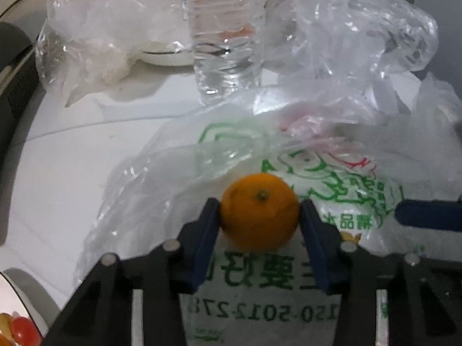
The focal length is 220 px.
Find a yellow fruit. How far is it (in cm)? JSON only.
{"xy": [259, 206], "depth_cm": 10.2}
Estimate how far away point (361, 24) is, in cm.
12.1
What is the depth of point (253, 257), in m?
0.121
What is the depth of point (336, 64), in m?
0.130
